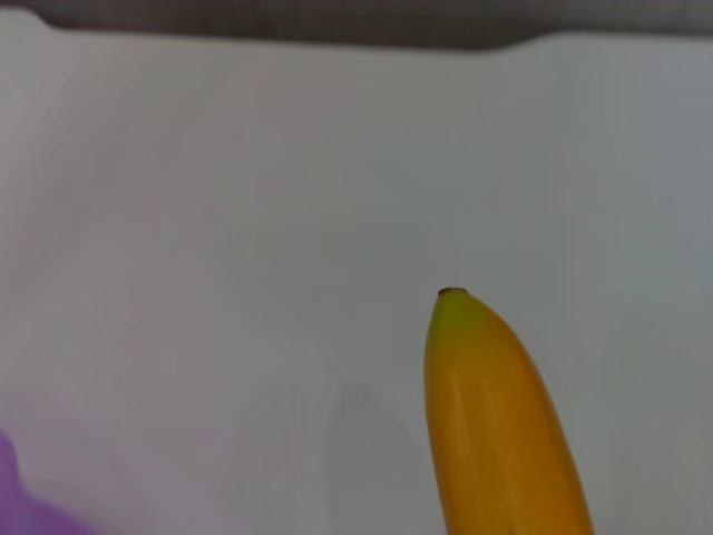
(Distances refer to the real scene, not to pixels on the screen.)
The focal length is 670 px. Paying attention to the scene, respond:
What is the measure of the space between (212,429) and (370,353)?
0.071 metres

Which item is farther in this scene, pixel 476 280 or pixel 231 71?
pixel 231 71

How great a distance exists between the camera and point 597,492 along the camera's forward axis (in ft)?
0.785

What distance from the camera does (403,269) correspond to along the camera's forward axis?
0.312 meters

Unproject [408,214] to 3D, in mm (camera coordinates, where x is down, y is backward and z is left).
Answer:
(-27, -332, -22)

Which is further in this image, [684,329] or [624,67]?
[624,67]

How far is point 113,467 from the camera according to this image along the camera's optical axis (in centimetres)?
26.7

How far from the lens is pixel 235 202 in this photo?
1.148ft

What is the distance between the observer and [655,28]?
1.285ft

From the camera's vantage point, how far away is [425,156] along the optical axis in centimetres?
35.5

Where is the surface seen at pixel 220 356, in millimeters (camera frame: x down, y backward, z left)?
(38, -294, 63)

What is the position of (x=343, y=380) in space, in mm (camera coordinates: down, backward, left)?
(46, -279, 8)

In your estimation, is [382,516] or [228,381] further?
[228,381]

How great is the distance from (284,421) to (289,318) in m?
0.050

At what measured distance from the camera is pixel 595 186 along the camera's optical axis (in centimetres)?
32.9

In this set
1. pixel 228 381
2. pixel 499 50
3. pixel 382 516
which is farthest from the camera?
pixel 499 50

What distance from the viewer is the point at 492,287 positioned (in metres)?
0.300

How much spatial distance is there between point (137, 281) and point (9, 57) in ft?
0.789

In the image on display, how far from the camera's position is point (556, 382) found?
0.267m

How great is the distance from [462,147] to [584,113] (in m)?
0.068

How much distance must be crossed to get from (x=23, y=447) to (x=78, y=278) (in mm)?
86

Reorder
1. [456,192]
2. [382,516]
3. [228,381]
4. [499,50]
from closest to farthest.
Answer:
[382,516] < [228,381] < [456,192] < [499,50]

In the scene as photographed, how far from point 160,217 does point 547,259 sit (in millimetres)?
193
